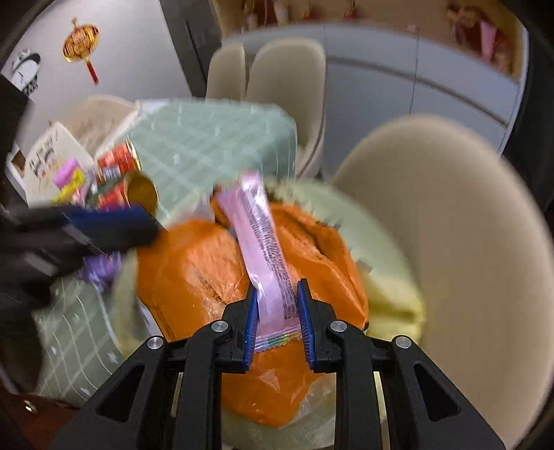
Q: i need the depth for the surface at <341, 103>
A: 878 millimetres
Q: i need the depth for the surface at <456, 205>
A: 117 millimetres
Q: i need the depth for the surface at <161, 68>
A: 1402 millimetres
